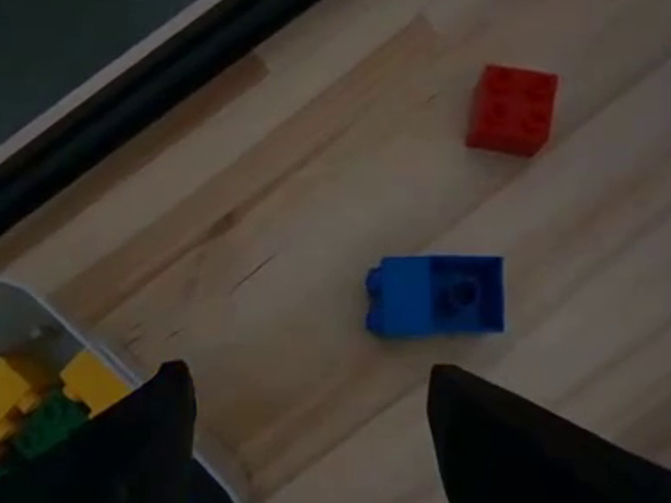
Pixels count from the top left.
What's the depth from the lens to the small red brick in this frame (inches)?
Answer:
9.9 inches
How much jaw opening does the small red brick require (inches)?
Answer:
1.3 inches
